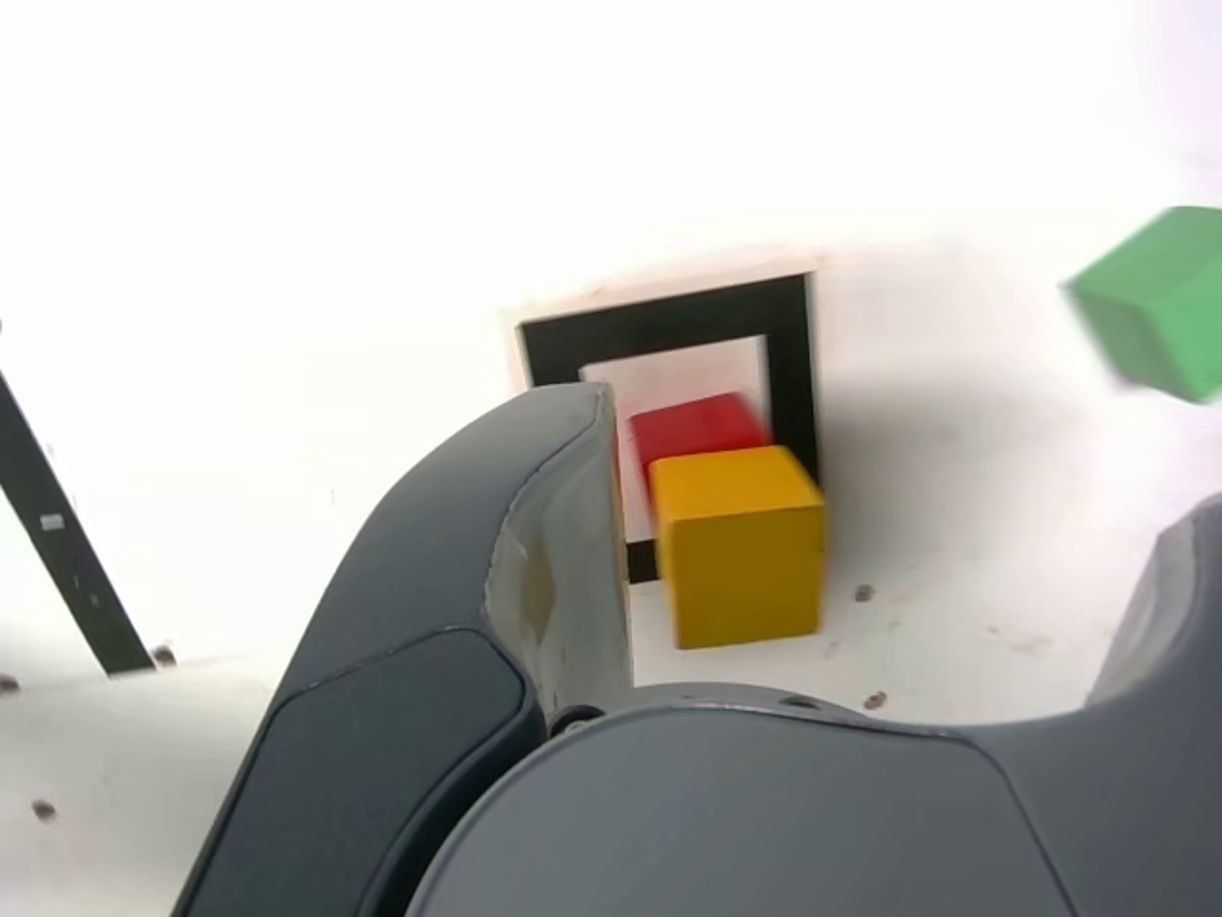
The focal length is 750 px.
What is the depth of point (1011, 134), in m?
0.231
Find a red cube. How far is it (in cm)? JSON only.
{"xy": [690, 426], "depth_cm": 24.4}
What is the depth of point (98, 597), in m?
0.278
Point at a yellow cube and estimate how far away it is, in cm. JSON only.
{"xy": [739, 539], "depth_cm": 19.7}
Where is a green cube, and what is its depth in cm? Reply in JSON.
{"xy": [1158, 302], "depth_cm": 21.4}
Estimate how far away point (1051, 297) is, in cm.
25.2
